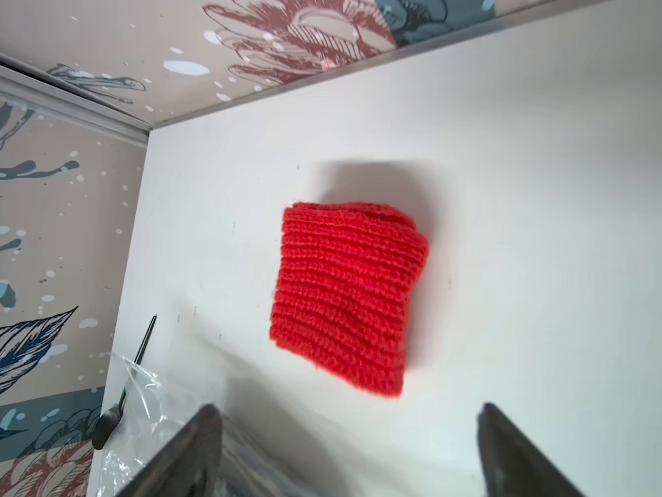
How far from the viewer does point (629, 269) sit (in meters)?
0.167

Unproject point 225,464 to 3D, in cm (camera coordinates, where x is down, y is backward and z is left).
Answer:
(17.0, -28.7, 8.9)

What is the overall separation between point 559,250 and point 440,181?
0.087 meters

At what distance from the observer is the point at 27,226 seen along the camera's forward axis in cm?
54.3

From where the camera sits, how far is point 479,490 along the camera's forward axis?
0.202 m

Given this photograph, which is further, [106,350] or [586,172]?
[106,350]

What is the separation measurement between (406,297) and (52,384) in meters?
0.677

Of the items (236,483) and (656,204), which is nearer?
(656,204)

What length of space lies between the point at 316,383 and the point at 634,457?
0.209 m

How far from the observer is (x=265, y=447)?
32.1 centimetres

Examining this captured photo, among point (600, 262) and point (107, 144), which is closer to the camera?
point (600, 262)

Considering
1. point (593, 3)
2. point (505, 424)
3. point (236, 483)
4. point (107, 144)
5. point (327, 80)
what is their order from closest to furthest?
point (505, 424)
point (593, 3)
point (236, 483)
point (327, 80)
point (107, 144)

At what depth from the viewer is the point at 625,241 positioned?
0.554ft

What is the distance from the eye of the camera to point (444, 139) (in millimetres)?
238

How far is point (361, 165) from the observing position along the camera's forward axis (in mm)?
283

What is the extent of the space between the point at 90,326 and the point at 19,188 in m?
0.245

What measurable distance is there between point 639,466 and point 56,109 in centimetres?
77.2

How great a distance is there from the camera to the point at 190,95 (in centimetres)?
49.0

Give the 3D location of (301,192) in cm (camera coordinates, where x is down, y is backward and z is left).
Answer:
(-5.3, -32.7, 2.9)

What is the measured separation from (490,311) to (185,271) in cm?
38.5

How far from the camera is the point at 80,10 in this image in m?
0.358

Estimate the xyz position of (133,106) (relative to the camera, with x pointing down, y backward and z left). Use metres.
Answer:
(-0.230, -0.566, 0.340)

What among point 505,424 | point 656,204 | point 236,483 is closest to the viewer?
point 505,424
